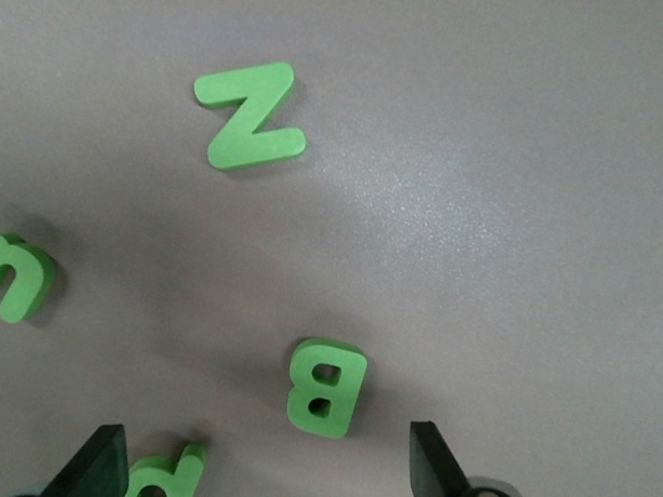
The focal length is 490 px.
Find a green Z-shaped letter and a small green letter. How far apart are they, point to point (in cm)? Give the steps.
Green Z-shaped letter: at (257, 89), depth ≈ 14.9 cm
Small green letter: at (327, 367), depth ≈ 16.6 cm
Difference in the image plane ≈ 9.3 cm
Depth difference = 16.6 - 14.9 = 1.7 cm
Straight-line distance = √(difference in the image plane² + depth difference²) = √(9.3² + 1.7²) = 9.5 cm
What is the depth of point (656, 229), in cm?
16.5
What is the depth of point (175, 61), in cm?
15.5
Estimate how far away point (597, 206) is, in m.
0.164
